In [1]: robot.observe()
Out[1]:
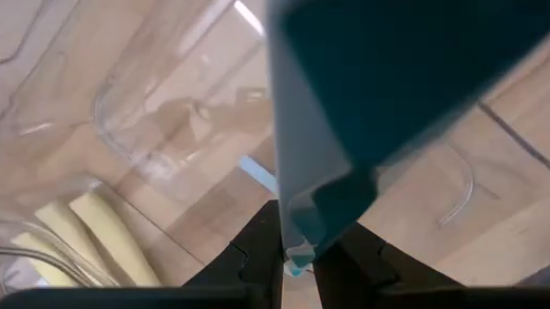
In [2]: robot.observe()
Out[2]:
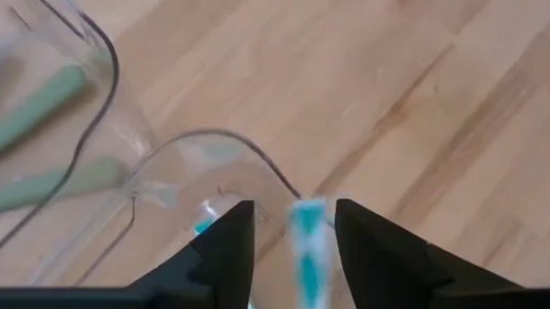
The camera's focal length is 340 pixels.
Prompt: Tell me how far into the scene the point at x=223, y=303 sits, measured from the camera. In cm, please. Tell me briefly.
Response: 6.7 cm.

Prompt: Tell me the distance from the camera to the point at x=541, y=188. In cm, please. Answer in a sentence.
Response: It's 25.5 cm away.

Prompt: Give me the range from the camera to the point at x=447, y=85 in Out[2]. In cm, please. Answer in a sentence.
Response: The camera is 26.7 cm from the point at x=447, y=85 in Out[2].

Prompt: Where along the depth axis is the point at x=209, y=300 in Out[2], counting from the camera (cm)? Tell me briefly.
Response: Estimated at 5.7 cm.

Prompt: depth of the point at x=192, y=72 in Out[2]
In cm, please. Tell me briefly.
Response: 25.3 cm from the camera.

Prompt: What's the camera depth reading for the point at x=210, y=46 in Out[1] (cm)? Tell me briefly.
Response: Roughly 20.8 cm.

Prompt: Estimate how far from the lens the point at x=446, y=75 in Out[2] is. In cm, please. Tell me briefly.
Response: Maybe 26.9 cm.

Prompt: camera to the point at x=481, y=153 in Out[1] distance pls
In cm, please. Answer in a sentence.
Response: The camera is 20.9 cm from the point at x=481, y=153 in Out[1].

